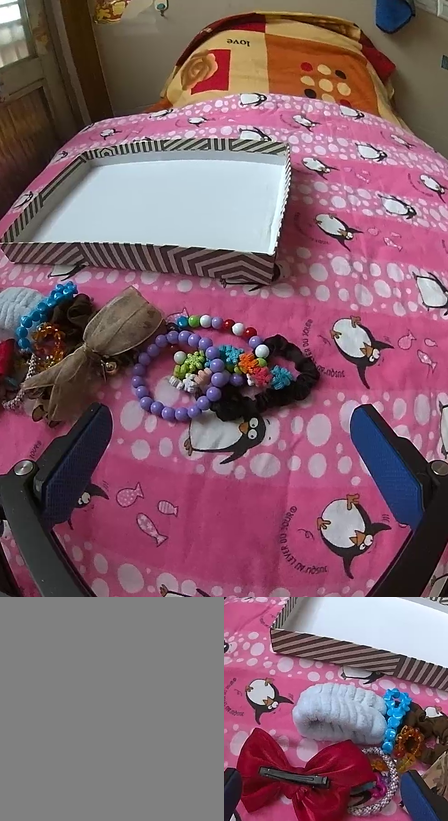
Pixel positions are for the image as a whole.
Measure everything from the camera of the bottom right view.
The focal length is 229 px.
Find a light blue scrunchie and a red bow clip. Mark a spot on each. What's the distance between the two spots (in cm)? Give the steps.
Light blue scrunchie: at (339, 718), depth: about 17.8 cm
Red bow clip: at (306, 788), depth: about 16.3 cm
Gap across the image: about 5.8 cm
Depth gap = 17.8 - 16.3 = 1.5 cm
Distance = sqrt(gap across the image^2 + depth gap^2) = sqrt(5.8^2 + 1.5^2) = 6.0 cm
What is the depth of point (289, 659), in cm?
26.2
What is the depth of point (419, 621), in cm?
33.5
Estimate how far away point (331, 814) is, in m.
0.157
